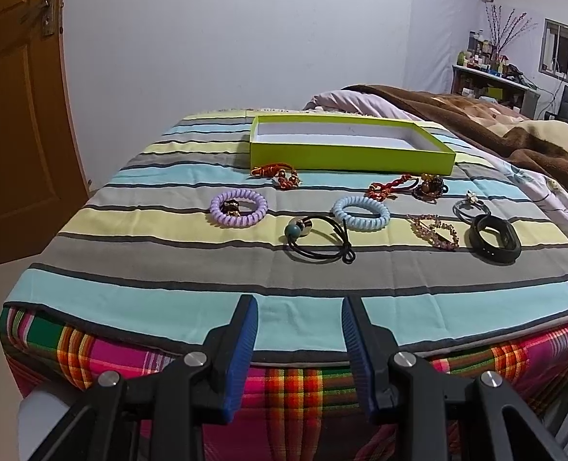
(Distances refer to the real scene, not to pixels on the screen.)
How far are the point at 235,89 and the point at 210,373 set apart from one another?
148.0 cm

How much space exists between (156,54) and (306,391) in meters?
1.401

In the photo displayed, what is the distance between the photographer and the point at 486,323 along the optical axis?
0.532 feet

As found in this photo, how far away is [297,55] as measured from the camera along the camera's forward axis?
1378 millimetres

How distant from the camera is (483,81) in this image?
75.83 inches

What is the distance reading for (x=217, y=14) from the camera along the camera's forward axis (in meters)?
1.085

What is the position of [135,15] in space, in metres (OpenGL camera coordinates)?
(-0.659, 0.924, -0.917)

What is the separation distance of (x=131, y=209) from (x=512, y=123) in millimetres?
1505

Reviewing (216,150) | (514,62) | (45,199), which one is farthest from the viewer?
(514,62)

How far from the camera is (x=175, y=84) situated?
119.1 cm

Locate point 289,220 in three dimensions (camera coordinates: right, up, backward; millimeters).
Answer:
(5, 9, -266)

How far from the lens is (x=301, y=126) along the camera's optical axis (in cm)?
46.9

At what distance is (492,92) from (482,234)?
258.0 cm

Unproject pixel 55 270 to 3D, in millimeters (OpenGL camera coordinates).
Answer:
(-197, -35, -198)

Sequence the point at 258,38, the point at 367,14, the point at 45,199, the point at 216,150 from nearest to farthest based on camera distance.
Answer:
the point at 216,150 < the point at 45,199 < the point at 258,38 < the point at 367,14

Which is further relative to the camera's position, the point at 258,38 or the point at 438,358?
the point at 258,38

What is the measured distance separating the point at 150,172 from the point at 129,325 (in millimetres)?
241

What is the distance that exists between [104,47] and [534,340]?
152.1 centimetres

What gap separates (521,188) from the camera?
1.574 ft

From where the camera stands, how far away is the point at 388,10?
56.45 inches

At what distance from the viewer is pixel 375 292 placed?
0.194 m

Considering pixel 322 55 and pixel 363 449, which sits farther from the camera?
pixel 322 55

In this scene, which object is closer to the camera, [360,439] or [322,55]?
[360,439]
